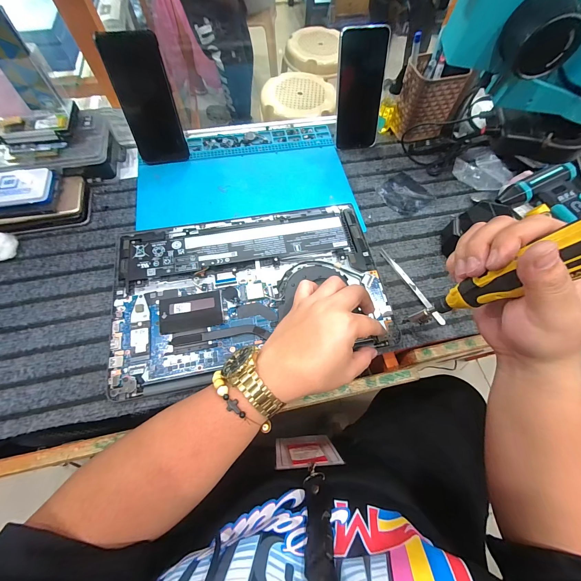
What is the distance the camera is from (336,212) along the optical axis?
0.421 m

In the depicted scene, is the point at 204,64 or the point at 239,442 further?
the point at 204,64

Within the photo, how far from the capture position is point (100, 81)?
16.11 inches

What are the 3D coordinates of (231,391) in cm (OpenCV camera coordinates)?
(-5.5, 9.5, 25.2)

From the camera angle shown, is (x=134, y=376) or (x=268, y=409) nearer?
(x=268, y=409)

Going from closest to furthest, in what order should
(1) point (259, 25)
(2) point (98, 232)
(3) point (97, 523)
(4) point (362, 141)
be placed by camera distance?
(3) point (97, 523) < (2) point (98, 232) < (4) point (362, 141) < (1) point (259, 25)

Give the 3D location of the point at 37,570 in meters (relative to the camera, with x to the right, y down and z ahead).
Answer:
(-0.191, 0.212, 0.204)

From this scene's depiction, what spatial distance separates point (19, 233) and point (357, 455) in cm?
59.6

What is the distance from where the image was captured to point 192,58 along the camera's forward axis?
1577mm

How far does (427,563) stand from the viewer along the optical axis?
0.234 meters

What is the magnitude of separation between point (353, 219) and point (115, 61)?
39.2 cm

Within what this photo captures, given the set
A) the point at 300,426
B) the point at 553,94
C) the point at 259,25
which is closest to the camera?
the point at 553,94

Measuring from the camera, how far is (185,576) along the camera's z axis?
222mm

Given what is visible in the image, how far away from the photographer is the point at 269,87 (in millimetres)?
1118

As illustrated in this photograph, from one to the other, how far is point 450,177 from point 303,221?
0.289 m

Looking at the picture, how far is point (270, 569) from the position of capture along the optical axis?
0.752ft

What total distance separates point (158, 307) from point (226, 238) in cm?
13.2

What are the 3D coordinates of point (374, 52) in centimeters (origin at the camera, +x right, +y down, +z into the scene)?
(13.0, -36.7, 41.6)

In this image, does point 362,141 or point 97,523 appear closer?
point 97,523

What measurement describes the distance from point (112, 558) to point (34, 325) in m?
0.281

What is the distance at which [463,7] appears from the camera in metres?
0.250

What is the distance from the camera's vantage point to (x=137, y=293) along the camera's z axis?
355mm

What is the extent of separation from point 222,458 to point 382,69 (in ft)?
1.904
